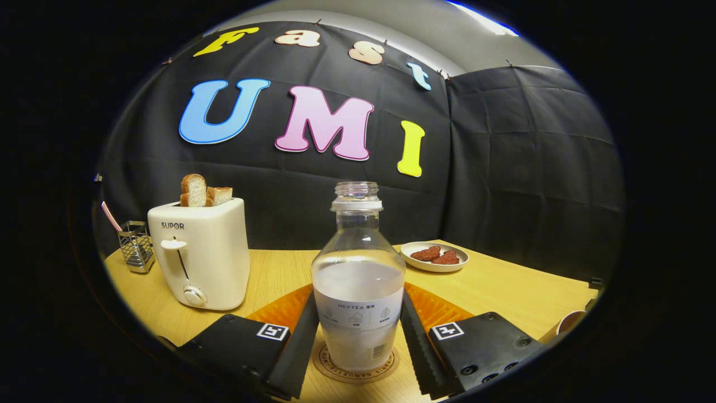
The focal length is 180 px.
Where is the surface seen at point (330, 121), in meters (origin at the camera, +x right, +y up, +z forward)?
(-0.112, 0.338, 0.545)

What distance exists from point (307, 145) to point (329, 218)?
0.905ft

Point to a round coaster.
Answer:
[358, 376]

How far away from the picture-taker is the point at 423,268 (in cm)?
38.5

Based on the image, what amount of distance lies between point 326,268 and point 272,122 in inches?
21.45

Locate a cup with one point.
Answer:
[570,322]

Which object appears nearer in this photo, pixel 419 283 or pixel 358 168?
pixel 419 283

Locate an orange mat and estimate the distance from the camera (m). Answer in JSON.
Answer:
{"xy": [279, 308], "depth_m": 0.094}

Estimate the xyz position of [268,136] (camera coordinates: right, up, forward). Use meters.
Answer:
(-0.278, 0.242, 0.447)

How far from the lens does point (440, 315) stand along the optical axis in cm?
8.3

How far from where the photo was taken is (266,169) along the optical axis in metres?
0.46

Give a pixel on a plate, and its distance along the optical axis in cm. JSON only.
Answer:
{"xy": [435, 263], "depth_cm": 41.0}

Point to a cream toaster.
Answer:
(201, 257)

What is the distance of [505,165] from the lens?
74.8 centimetres

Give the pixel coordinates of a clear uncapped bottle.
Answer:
(358, 280)

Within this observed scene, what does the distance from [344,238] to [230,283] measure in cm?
17.1

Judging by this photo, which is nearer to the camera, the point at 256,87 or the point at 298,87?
the point at 256,87

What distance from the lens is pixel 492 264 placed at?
0.43 meters

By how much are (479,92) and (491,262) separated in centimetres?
122.7

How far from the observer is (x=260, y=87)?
0.39m

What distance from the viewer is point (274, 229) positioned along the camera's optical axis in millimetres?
490

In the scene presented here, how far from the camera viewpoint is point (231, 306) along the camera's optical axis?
5.88 inches

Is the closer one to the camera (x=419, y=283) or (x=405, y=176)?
(x=419, y=283)
